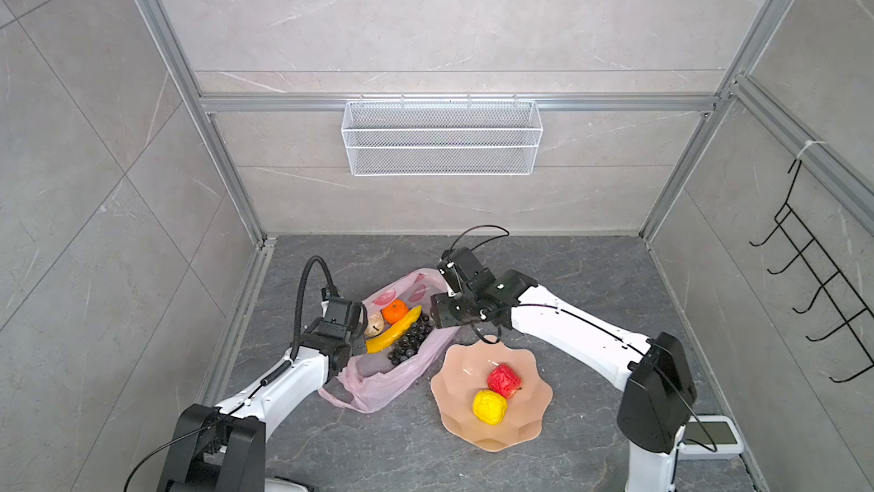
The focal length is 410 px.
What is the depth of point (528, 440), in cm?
78.8
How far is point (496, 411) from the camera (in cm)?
83.7
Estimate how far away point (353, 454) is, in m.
0.833
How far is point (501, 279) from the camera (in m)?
0.634
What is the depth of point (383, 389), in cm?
86.5
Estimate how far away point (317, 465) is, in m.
0.823
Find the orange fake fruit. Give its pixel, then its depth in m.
(394, 310), 1.001 m
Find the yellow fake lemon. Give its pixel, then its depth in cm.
(487, 404), 83.8 cm
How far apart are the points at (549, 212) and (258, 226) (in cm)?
87.5
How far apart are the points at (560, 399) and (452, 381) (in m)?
0.244
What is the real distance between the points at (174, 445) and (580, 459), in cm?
72.6
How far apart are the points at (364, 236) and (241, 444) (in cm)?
85.7
